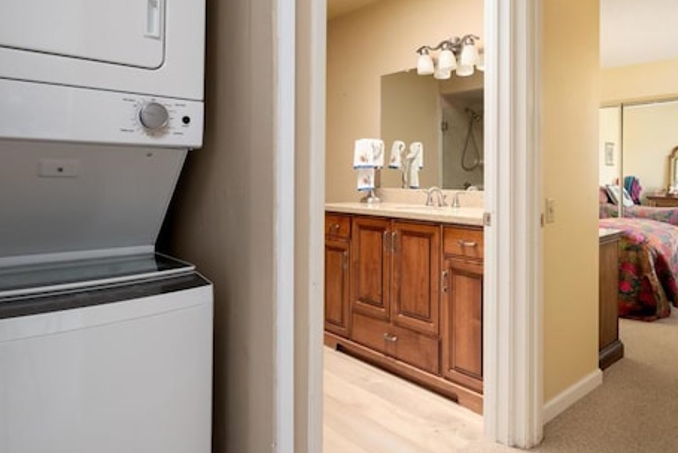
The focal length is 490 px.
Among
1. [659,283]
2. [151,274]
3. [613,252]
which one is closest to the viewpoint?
[151,274]

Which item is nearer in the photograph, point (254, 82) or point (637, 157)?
point (254, 82)

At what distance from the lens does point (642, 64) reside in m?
5.76

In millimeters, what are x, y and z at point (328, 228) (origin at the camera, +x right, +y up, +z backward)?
(-62, -12, -2995)

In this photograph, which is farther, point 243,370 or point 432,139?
point 432,139

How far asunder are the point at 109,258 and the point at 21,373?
1.43 ft

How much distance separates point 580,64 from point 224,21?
5.76ft

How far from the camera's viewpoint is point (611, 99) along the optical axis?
6006mm

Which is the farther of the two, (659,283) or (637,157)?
(637,157)

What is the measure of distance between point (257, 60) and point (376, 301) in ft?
5.98

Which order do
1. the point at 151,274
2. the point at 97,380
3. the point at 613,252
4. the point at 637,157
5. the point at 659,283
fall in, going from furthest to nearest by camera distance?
the point at 637,157, the point at 659,283, the point at 613,252, the point at 151,274, the point at 97,380

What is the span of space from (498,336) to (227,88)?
1426mm

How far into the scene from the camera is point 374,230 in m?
2.68

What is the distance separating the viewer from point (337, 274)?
2961 millimetres

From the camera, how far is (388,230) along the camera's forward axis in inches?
102

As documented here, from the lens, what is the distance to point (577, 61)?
224 cm

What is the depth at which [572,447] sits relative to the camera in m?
1.95

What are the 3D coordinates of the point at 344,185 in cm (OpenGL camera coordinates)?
(5, 33, -392)

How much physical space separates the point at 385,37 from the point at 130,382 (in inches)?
126

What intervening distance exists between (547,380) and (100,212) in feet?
6.31

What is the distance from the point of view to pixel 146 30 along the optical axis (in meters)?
1.05

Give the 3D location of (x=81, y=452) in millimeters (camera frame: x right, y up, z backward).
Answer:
(-490, -429, -950)

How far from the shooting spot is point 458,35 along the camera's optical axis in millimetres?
3084
